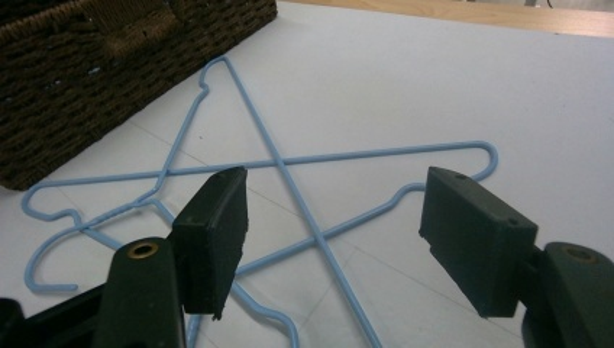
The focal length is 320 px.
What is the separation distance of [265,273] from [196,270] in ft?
0.432

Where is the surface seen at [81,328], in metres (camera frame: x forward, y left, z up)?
(0.060, 0.043, -0.030)

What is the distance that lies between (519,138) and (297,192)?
16.8 cm

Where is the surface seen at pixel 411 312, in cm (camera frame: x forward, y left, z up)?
(16.8, -5.6, -7.4)

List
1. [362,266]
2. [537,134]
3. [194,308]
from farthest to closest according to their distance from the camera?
[537,134]
[362,266]
[194,308]

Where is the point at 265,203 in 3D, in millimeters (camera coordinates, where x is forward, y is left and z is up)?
(233, 30, -22)

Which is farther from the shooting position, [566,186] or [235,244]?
[566,186]

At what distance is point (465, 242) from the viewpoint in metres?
0.080

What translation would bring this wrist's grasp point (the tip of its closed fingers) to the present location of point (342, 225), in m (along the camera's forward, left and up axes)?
(0.095, -0.015, -0.028)

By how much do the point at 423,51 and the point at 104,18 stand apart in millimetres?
308

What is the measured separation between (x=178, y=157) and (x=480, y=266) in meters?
0.265

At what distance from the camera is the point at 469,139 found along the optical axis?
0.239 meters

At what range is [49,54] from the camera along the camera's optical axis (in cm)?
26.4

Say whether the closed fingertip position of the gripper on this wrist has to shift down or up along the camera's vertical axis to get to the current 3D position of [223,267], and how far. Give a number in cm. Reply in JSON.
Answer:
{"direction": "down", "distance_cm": 1.7}

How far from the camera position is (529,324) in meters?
0.066

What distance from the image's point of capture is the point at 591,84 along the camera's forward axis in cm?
25.3

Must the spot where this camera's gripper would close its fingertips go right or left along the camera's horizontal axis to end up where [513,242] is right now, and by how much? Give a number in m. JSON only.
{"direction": "right", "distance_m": 0.036}

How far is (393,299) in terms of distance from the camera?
0.174m

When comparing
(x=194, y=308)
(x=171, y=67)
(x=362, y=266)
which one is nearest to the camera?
(x=194, y=308)

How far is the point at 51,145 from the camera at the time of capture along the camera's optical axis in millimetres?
293

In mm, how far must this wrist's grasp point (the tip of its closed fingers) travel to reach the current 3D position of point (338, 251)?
97

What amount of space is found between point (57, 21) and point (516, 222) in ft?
1.127

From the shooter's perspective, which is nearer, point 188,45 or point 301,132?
point 301,132

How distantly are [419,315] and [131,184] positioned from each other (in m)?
0.246

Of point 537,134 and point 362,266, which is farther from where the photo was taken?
point 537,134

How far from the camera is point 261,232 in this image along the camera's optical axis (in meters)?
0.218

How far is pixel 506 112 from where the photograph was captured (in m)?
0.250
